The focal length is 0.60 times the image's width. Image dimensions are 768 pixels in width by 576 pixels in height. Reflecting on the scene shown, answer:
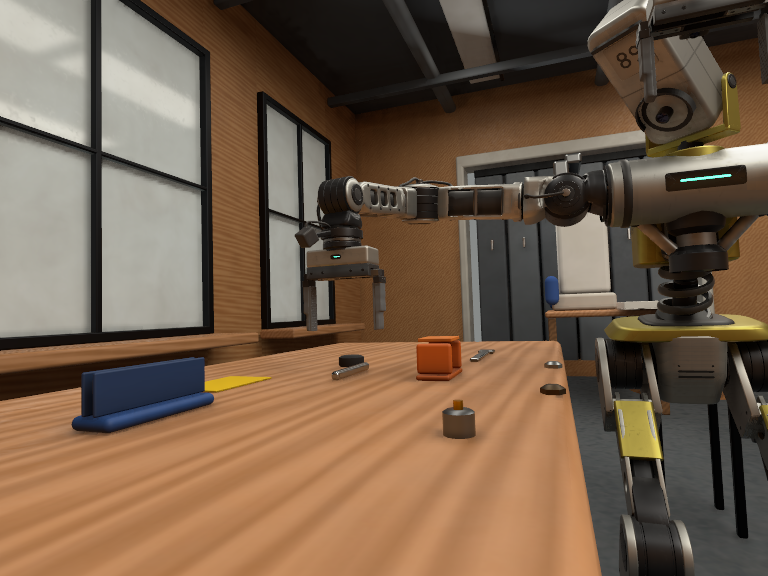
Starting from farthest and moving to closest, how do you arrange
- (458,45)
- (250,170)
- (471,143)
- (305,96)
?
(471,143)
(305,96)
(458,45)
(250,170)

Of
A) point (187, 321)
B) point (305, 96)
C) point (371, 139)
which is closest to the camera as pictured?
point (187, 321)

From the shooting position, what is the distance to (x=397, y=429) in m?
0.40

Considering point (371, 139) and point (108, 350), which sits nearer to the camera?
point (108, 350)

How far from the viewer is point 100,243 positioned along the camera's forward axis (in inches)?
105.60

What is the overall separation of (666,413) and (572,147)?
3.31 meters

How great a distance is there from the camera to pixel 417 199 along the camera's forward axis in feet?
3.20

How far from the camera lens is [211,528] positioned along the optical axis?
0.22 metres

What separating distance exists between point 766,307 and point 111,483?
6157mm

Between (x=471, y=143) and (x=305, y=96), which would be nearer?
(x=305, y=96)

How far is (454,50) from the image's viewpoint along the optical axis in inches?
197.28

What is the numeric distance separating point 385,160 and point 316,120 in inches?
48.97

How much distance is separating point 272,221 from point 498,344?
11.627ft

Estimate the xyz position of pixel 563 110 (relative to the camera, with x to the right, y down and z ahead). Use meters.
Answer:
(2.154, -2.130, 5.599)

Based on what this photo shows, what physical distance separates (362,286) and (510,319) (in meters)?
2.01

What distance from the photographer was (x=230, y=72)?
398.2cm

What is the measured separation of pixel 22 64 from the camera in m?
2.38

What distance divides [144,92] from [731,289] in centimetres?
574.9

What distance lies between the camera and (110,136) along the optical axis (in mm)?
2841

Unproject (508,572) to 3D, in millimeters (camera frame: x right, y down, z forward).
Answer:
(47, 107, 176)

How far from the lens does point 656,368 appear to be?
965mm

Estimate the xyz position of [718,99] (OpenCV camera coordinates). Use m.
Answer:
(0.584, -0.329, 0.815)

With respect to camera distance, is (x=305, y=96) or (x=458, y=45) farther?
(x=305, y=96)
